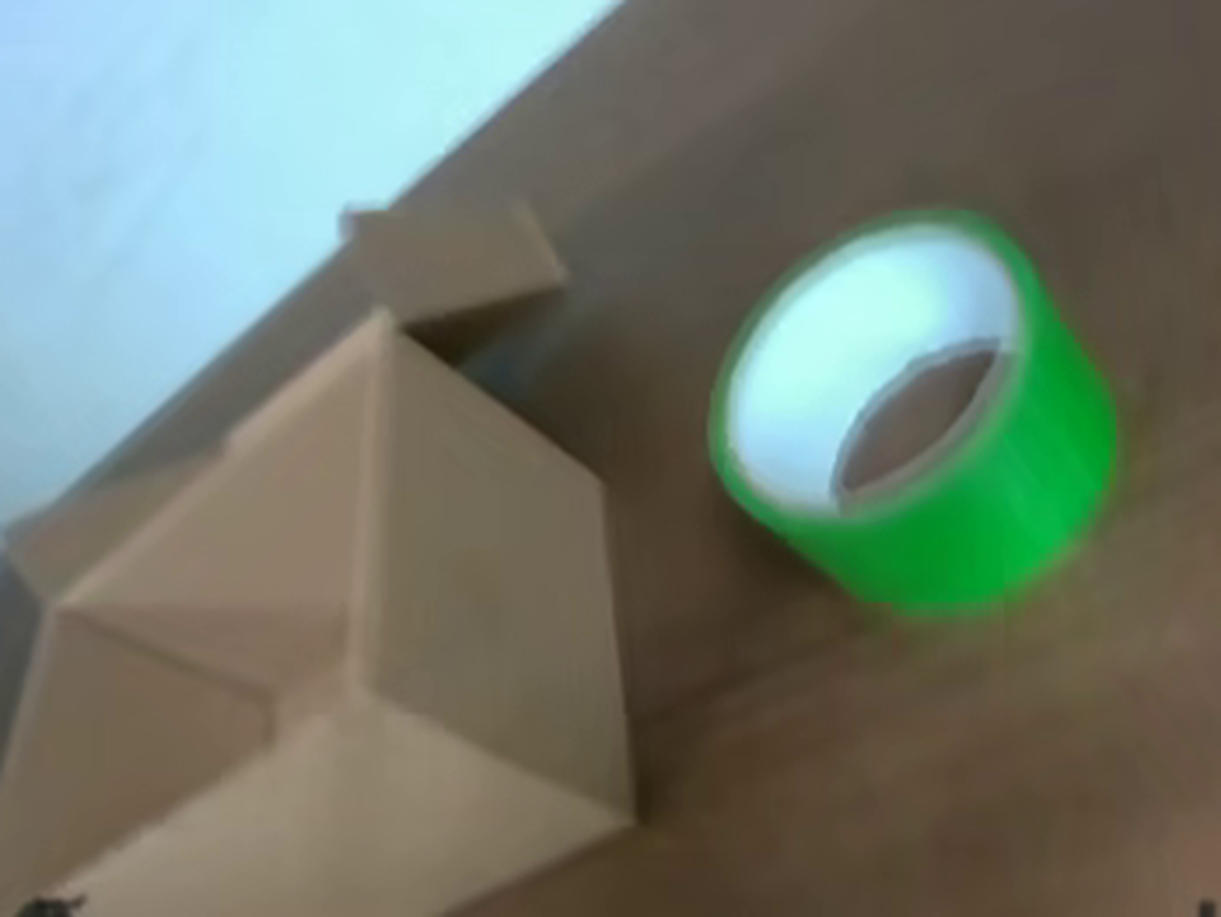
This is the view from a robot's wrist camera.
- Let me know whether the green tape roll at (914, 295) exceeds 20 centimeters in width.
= no
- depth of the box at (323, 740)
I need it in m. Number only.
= 0.28
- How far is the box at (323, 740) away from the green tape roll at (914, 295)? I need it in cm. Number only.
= 19
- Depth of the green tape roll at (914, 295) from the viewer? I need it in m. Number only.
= 0.30
